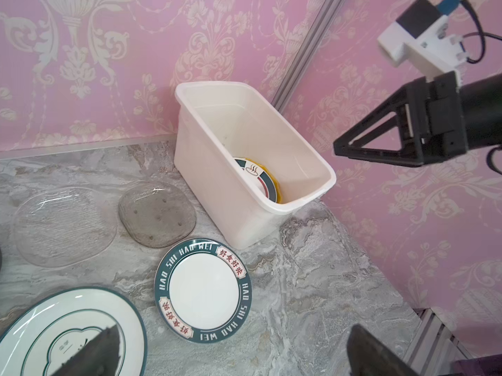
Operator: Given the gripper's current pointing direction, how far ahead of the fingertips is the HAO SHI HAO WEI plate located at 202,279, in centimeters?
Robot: 27.5 centimeters
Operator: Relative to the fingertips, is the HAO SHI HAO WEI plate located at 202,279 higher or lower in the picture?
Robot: higher
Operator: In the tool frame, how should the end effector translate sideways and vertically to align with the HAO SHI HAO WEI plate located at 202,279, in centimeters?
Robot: left by 5.9 centimeters, down by 23.0 centimeters
